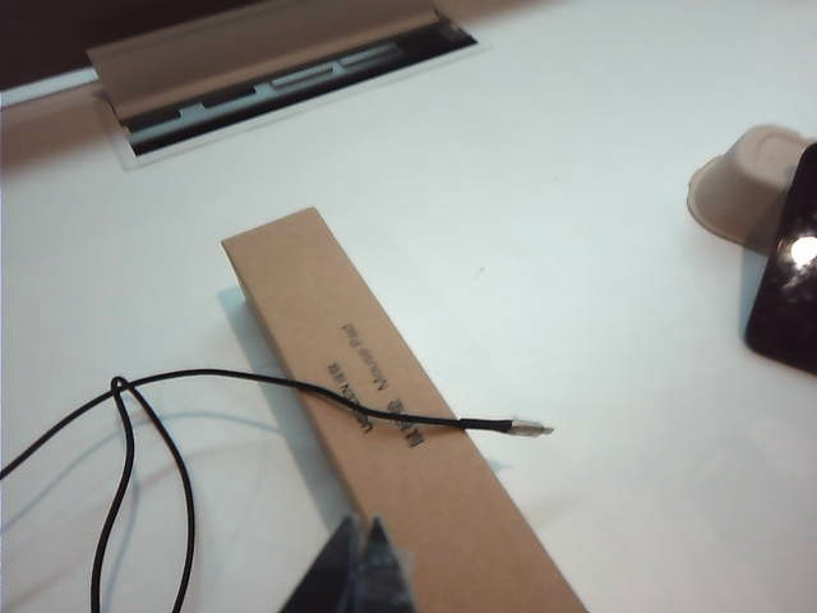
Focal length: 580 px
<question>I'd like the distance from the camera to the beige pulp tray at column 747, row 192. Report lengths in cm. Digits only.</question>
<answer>45.5</answer>
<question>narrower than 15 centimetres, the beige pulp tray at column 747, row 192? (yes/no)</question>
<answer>Yes.</answer>
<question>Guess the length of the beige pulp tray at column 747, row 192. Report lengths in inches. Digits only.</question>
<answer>3.9</answer>
